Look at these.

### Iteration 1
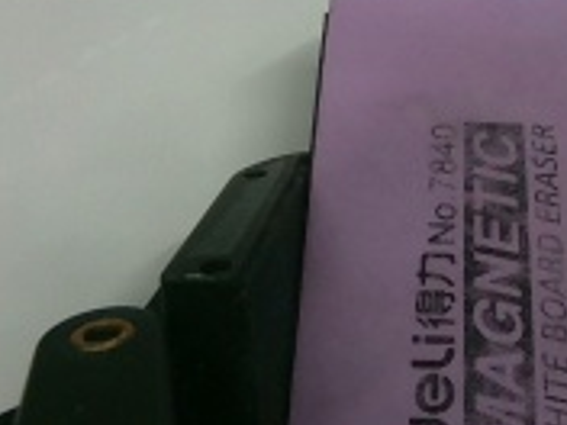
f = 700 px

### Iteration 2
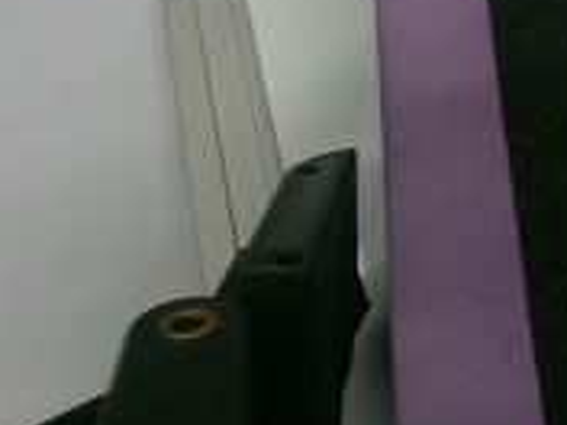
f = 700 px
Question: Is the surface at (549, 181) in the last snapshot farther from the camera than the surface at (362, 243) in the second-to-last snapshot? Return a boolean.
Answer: False

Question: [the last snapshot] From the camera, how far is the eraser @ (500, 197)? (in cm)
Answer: 6.5 cm

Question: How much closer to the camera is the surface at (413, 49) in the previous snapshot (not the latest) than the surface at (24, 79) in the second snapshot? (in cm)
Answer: 7.9 cm

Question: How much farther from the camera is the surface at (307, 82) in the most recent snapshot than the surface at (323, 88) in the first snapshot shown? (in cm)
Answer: 4.5 cm

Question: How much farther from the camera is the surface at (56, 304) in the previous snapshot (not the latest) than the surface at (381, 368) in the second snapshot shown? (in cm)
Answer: 2.9 cm

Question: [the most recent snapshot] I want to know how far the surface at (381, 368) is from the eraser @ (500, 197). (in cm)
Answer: 4.1 cm

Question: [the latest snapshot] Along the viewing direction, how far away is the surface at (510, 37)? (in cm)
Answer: 6.9 cm

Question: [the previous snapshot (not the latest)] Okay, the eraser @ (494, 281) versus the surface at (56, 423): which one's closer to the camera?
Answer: The surface at (56, 423)

